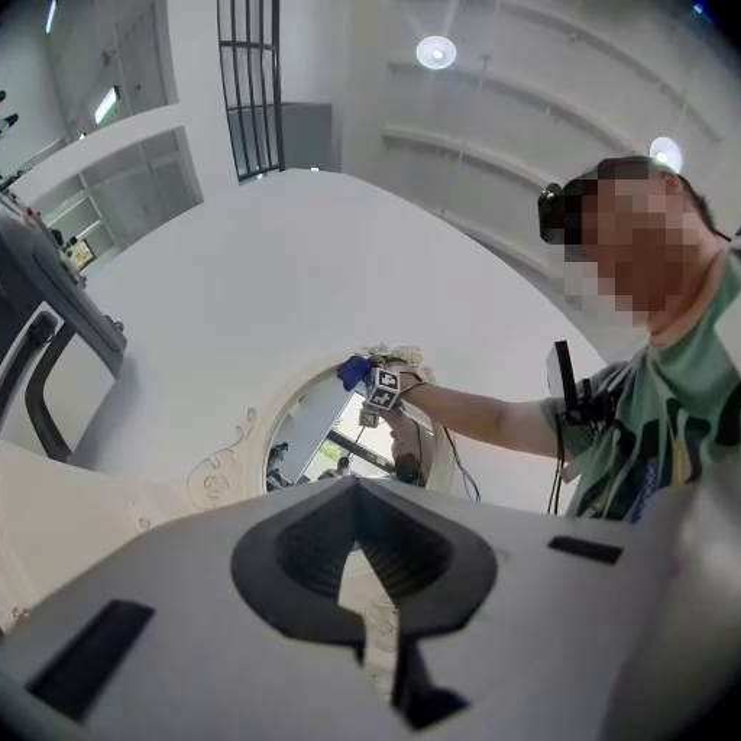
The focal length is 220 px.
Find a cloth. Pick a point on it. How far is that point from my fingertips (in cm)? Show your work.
Where the fingertips would meet: pixel (368, 470), depth ~ 11.0 cm
Cloth: pixel (352, 374), depth ~ 65.9 cm
Forward = object depth - fingertip depth = 65.9 - 11.0 = 54.9 cm
Right of the fingertips ~ -1.2 cm
Down from the fingertips ~ -4.3 cm
Straight-line distance = sqrt(forward**2 + right**2 + down**2) = sqrt(54.9**2 + (-1.2)**2 + (-4.3)**2) = 55.1 cm
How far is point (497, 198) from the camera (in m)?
3.23
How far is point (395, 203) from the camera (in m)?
1.59
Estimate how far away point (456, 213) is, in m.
3.77
